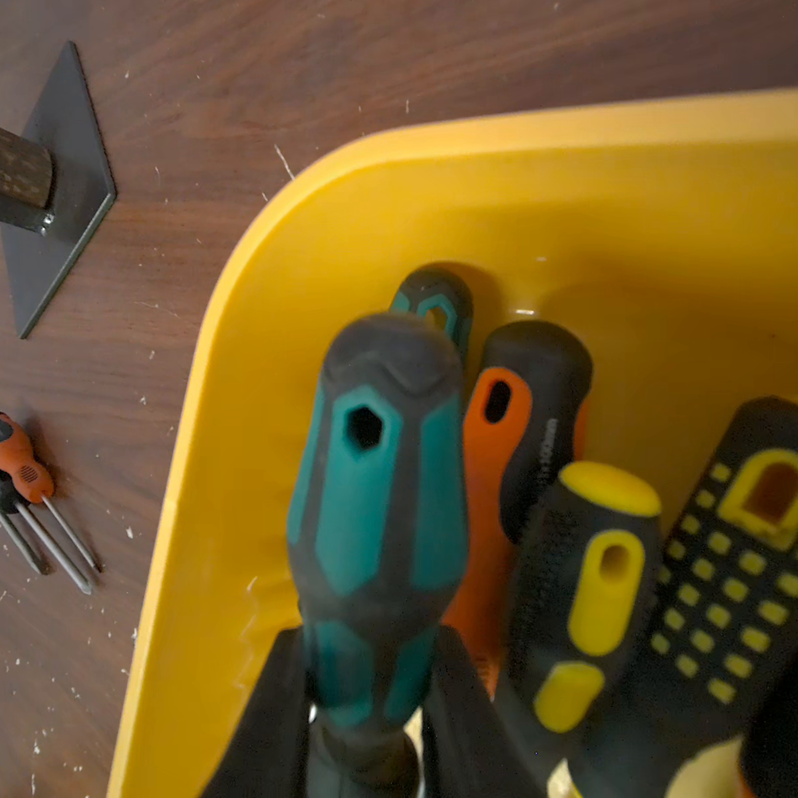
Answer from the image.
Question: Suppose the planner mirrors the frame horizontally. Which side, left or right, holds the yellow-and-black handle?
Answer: left

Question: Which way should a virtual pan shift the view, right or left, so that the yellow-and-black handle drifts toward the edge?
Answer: left

